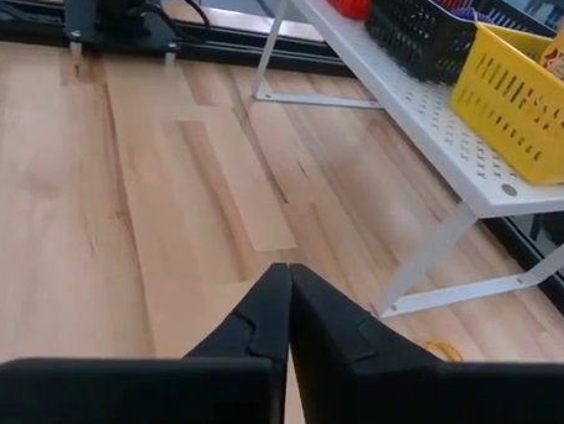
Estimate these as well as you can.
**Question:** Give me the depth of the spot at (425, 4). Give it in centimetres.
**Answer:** 30.1

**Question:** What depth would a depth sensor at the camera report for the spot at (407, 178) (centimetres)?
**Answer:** 48.9

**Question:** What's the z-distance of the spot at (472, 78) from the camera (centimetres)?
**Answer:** 28.4

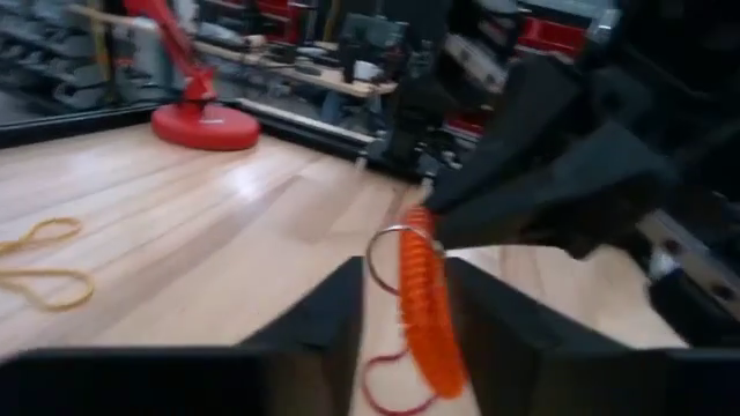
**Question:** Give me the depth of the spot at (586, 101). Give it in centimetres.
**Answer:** 14.1

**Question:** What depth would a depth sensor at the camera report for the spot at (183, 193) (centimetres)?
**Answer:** 39.1

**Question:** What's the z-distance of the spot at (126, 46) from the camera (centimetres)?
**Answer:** 254.8

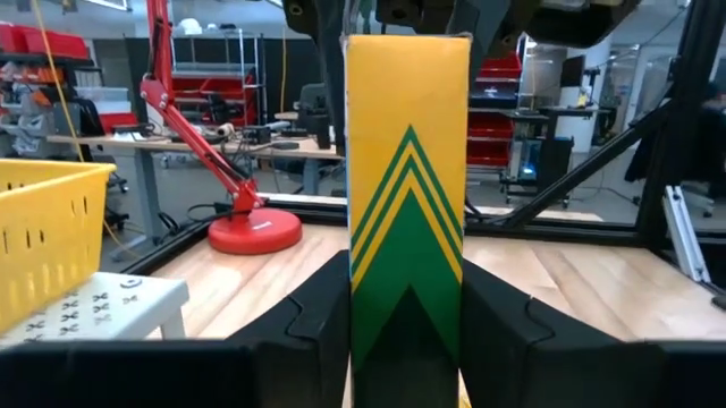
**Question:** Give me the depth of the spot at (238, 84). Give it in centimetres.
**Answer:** 437.6

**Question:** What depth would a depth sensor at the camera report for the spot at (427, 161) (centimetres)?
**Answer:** 8.1

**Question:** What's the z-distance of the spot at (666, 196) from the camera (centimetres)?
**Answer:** 56.9

